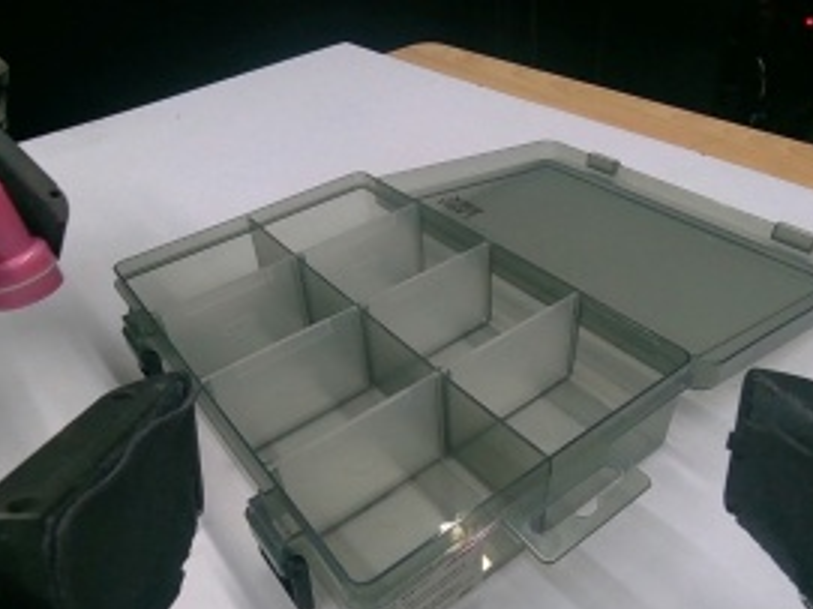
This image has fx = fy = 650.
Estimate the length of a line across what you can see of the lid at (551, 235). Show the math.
Real size ≈ 22.9 cm
Endpoints: (391, 177), (803, 327)
Size in the image = √((803 - 391)² + (327 - 177)²) = 438 px
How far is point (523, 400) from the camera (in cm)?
24.9
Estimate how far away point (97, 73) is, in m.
0.717
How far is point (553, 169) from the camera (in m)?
0.402
